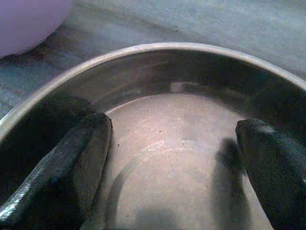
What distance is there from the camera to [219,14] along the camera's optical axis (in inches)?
6.33

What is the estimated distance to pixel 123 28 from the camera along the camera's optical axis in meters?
0.143

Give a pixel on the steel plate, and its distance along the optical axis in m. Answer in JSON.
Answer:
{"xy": [191, 144], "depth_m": 0.107}

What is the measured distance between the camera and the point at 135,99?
4.51 inches

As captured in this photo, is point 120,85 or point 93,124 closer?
point 93,124

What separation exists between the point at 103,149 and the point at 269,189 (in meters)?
0.068

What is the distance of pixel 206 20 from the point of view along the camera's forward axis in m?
0.155

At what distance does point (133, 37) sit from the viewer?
135 mm

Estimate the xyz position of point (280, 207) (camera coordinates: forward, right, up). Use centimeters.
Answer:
(6.5, 4.3, -3.2)

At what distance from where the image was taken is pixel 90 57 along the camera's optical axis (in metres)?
0.121

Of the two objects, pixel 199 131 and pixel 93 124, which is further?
pixel 199 131

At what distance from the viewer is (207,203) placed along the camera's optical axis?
0.091 m

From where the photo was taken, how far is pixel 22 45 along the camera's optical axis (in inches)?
4.82

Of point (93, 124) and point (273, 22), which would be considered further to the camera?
point (273, 22)

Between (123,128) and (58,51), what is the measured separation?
0.066m

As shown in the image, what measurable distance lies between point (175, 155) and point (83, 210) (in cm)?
5.3

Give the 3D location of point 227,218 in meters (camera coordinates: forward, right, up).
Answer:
(0.087, 0.033, -0.047)

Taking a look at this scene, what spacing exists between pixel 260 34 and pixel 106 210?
160 mm
